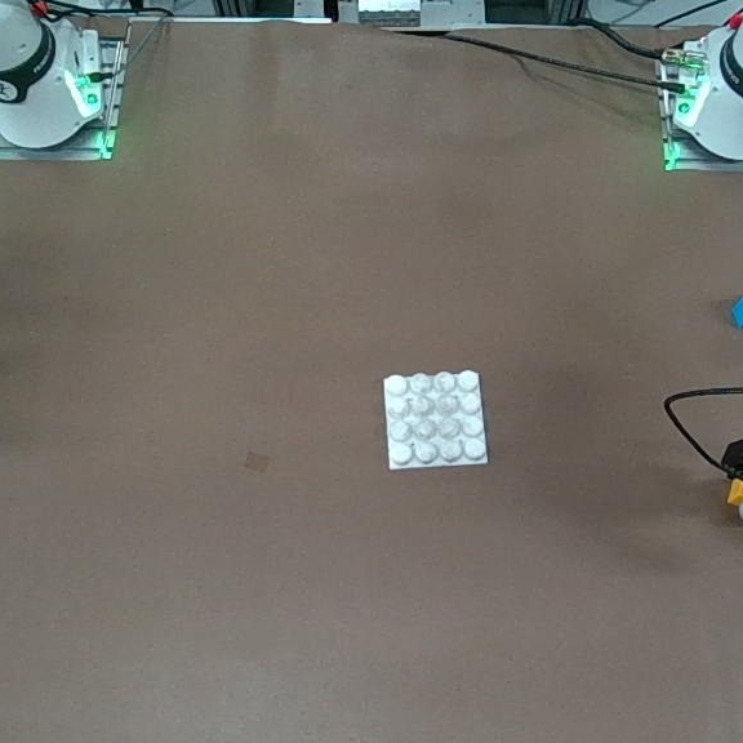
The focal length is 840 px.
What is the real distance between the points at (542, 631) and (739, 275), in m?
0.582
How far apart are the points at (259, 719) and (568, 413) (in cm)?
55.7
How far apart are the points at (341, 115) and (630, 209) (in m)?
0.455
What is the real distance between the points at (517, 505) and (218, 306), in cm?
49.9
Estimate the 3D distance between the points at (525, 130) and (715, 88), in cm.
26.9
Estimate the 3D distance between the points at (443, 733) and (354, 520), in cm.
28.1
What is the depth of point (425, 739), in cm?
99.5
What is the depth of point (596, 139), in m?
1.273
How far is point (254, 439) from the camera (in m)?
1.121
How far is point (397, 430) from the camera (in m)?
1.106
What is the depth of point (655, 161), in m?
1.258
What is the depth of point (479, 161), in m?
1.259
